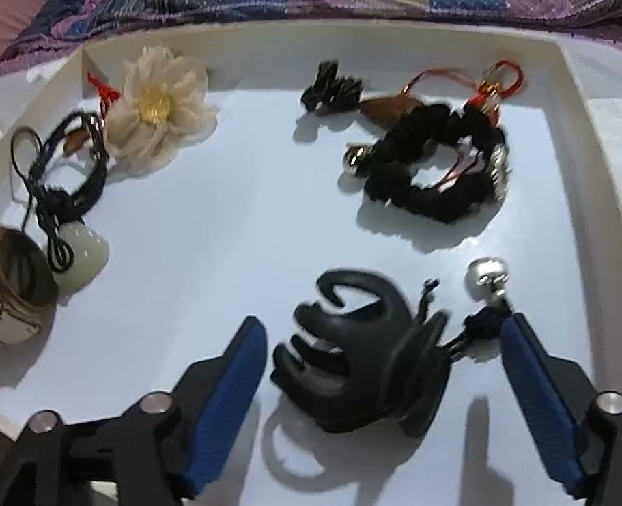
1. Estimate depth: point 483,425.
12.3cm
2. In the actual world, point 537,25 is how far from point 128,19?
103.7cm
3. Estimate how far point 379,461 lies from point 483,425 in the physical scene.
3.6cm
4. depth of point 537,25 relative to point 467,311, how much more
53.2cm
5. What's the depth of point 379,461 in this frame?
12.3cm
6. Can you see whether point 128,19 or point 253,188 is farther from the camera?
point 128,19
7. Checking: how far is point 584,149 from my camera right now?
15.3cm
